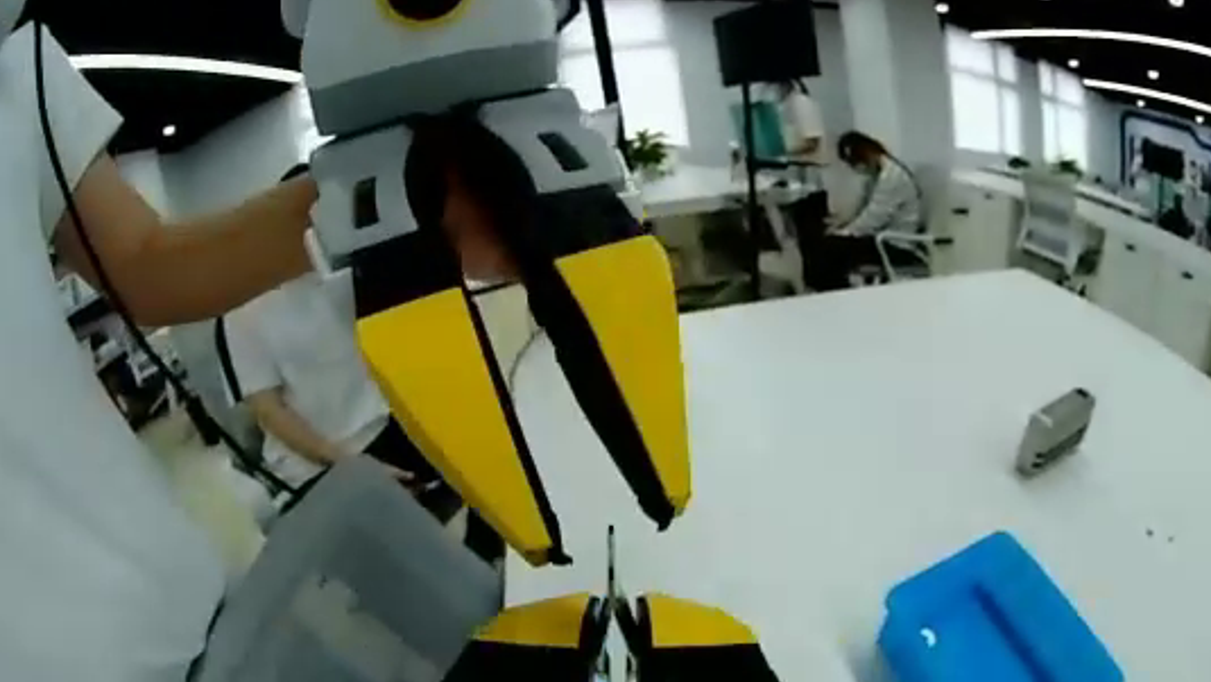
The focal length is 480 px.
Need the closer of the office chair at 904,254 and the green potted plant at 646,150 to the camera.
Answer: That would be the office chair.
